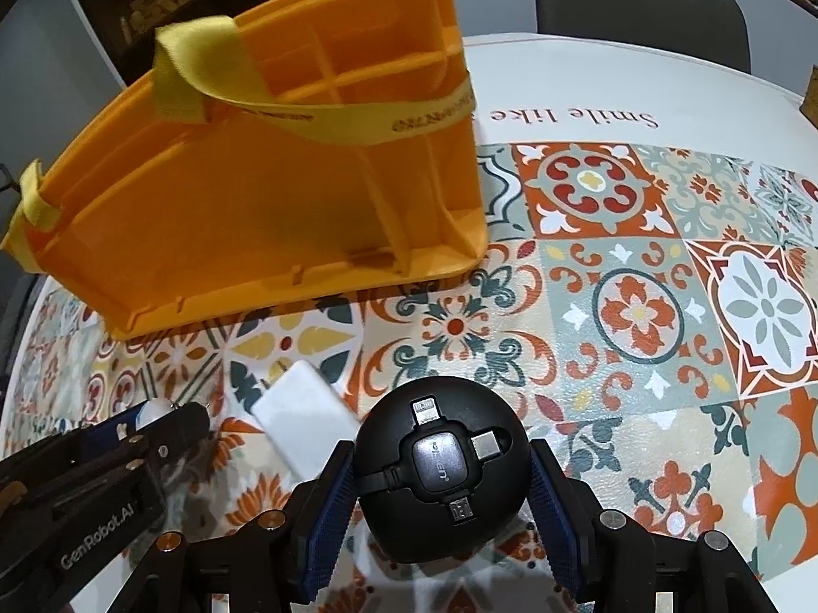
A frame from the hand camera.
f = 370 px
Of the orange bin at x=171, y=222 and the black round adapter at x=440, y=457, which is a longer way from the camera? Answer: orange bin
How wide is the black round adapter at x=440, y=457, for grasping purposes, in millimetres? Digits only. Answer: 51
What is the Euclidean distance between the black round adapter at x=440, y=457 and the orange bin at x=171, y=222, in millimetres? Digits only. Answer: 160
